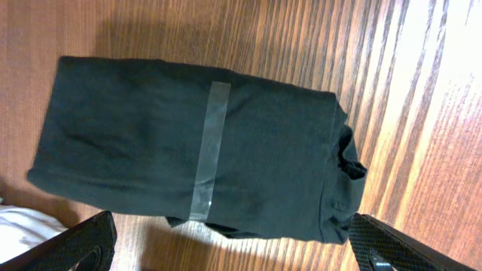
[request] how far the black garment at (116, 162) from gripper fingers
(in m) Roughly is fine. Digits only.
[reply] 0.10
